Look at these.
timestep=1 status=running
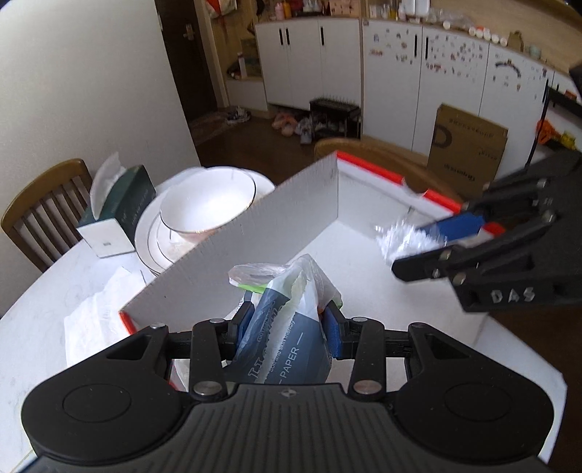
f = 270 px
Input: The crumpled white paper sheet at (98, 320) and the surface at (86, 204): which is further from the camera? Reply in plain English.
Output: It's the surface at (86, 204).
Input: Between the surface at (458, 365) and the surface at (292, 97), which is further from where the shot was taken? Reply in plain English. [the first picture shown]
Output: The surface at (292, 97) is the farther one.
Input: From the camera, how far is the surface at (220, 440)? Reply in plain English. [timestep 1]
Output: 4.2 centimetres, roughly.
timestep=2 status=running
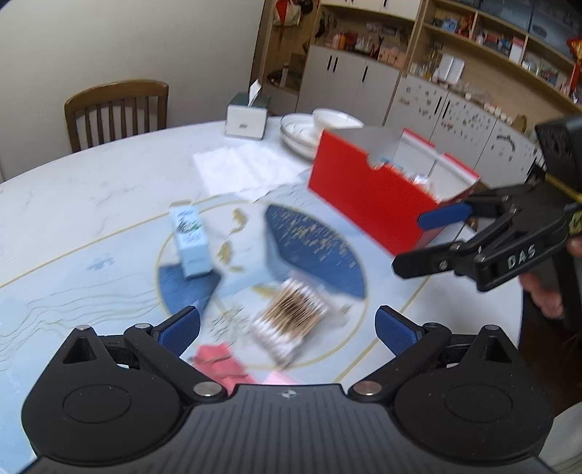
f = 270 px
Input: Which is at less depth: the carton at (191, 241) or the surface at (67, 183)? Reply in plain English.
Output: the carton at (191, 241)
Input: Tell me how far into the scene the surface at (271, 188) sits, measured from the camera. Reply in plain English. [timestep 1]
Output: The depth is 35.7 centimetres.
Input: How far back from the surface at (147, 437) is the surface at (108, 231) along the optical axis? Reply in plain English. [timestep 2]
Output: 25.6 centimetres behind.
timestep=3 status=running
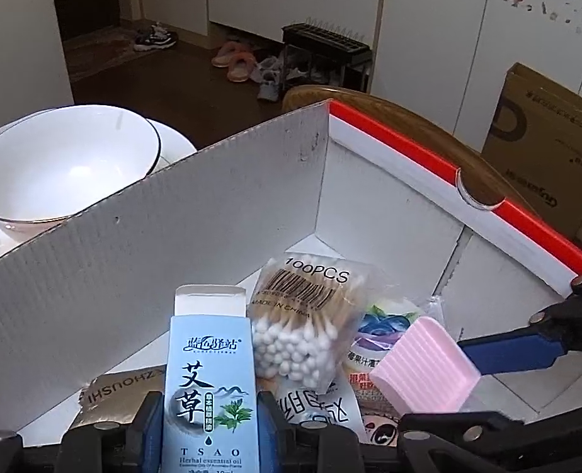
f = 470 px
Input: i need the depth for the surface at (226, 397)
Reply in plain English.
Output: Looks like 13.9 centimetres.
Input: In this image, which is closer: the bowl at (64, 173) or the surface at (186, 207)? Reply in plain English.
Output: The surface at (186, 207).
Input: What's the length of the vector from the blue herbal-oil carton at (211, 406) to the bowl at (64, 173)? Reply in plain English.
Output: Estimated: 20.0 centimetres.
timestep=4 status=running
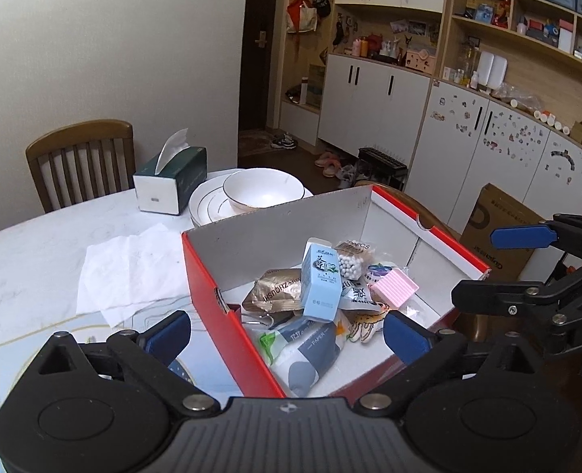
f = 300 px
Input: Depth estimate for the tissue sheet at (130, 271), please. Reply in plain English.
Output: The depth is 37.4 centimetres.
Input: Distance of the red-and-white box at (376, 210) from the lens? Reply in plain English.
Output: It's about 42.9 centimetres away.
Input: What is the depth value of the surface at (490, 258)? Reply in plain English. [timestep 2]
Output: Depth: 11.1 centimetres.
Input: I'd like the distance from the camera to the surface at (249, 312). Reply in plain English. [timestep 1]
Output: Maybe 12.3 centimetres.
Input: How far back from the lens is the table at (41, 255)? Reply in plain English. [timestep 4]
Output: Estimated at 37.1 centimetres.
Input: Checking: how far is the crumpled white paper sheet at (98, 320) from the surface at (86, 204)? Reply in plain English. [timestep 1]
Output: Somewhere around 79.6 centimetres.
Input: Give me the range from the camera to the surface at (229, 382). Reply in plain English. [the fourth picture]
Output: Somewhere near 27.5 centimetres.
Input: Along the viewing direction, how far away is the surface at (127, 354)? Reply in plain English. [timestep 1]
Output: About 7.7 centimetres.
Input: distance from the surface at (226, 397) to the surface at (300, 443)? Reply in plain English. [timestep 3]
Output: Just about 4.0 centimetres.
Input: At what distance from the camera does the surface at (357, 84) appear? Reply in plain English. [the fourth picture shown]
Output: It's roughly 206.6 centimetres from the lens.
